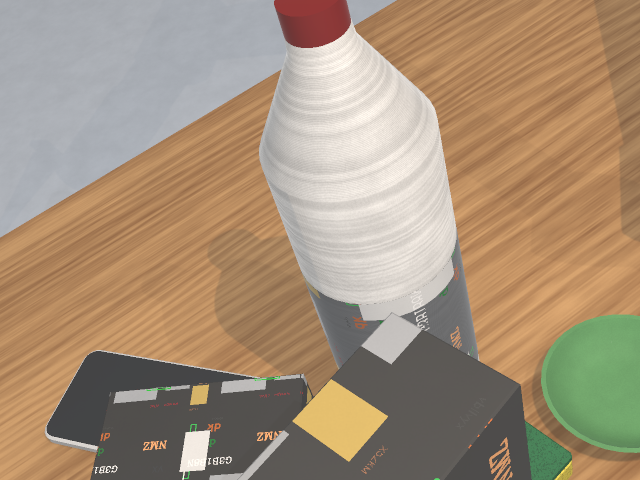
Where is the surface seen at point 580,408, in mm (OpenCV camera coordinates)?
(163, 105, 558)

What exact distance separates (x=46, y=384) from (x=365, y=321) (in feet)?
1.041

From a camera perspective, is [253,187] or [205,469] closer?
[205,469]

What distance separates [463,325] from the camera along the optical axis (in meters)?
0.510

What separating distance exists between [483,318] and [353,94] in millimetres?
284

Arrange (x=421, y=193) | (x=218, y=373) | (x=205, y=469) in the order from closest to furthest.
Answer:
(x=205, y=469), (x=421, y=193), (x=218, y=373)

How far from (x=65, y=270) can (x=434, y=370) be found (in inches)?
21.14

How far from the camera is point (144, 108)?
90.57 inches

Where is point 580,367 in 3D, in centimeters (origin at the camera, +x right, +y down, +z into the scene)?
(16.8, 8.2, 57.6)

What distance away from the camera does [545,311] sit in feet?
2.027

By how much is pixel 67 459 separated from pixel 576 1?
23.81 inches

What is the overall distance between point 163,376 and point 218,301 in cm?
7.8

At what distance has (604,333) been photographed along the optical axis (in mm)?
579

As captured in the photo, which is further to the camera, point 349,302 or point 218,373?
point 218,373

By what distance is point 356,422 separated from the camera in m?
0.276

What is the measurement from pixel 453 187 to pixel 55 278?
1.116 feet

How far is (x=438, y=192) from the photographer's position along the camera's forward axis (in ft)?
1.416

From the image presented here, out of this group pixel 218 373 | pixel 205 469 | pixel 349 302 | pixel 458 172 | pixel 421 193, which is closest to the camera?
pixel 205 469

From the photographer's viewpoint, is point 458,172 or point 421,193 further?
point 458,172

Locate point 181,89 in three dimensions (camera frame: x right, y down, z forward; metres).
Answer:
(-0.360, -0.391, 2.319)

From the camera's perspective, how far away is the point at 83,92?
2.414 m

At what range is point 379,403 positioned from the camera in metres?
0.279

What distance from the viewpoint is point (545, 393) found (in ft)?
1.808
